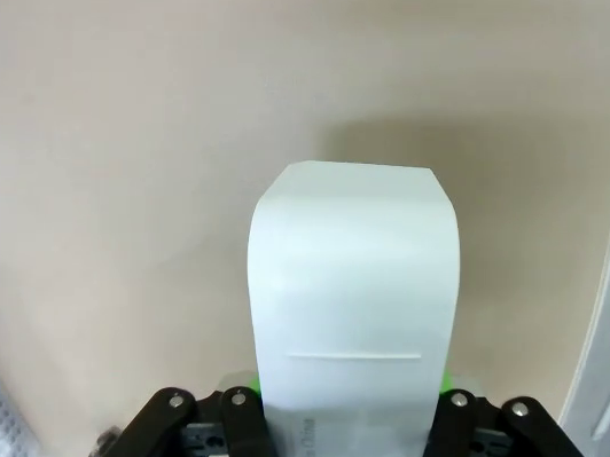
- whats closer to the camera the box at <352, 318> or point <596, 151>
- Between the box at <352, 318> and point <596, 151>, the one that comes first in depth is the box at <352, 318>.
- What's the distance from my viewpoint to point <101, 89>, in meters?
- Point <101, 89> appears at a camera distance of 0.180m.
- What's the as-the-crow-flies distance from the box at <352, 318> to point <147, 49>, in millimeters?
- The real-world distance between the box at <352, 318> and point <147, 49> is approximately 158mm.
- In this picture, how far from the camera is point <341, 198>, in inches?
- The distance from the camera to point <341, 198> is 3.3in.
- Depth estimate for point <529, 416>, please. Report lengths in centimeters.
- Point <529, 416> appears at a camera distance of 8.7cm.
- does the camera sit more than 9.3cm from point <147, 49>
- Yes.
